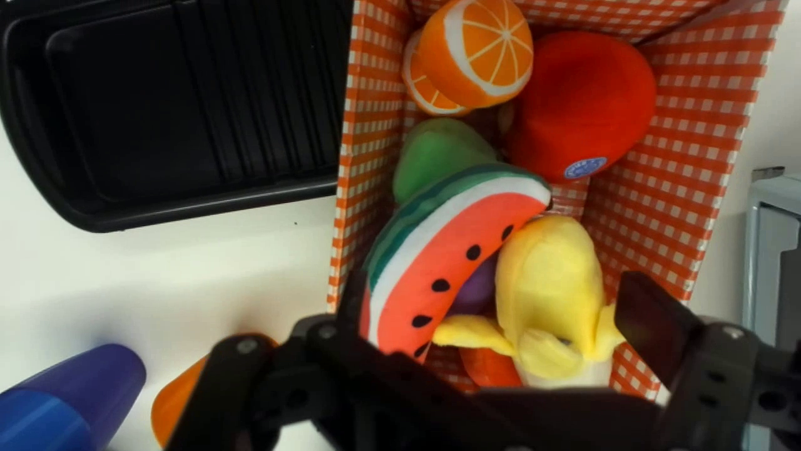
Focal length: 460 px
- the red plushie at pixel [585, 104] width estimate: 6.5cm
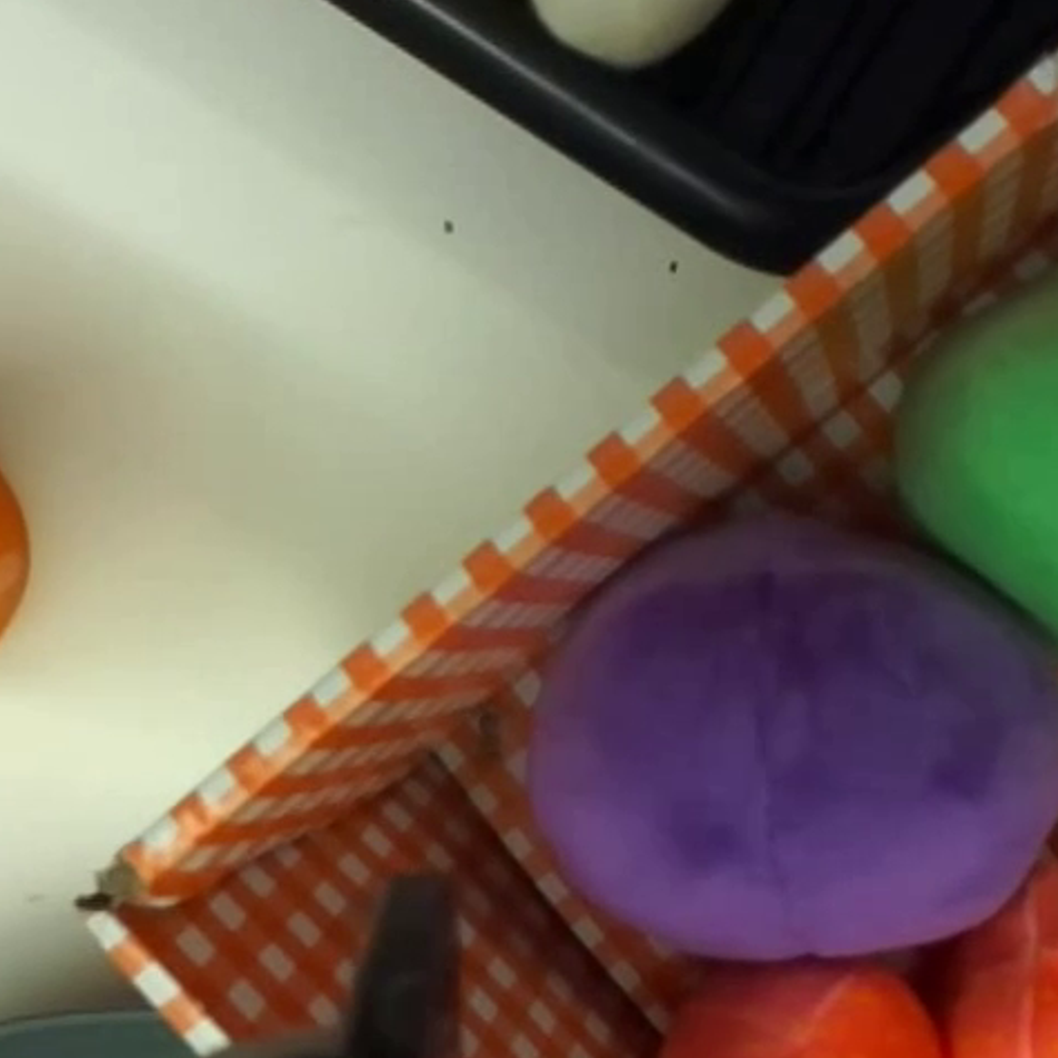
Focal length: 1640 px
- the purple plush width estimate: 8.2cm
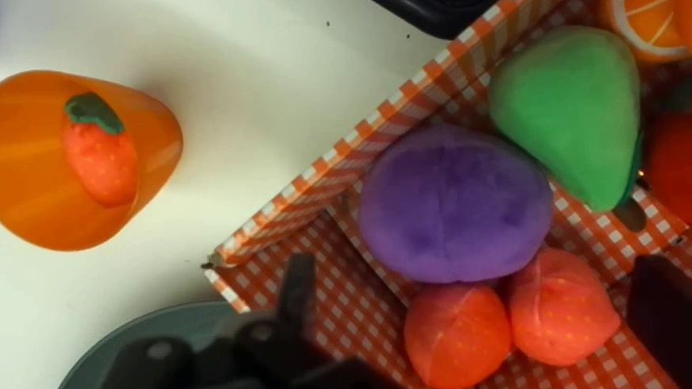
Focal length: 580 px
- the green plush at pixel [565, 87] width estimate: 6.5cm
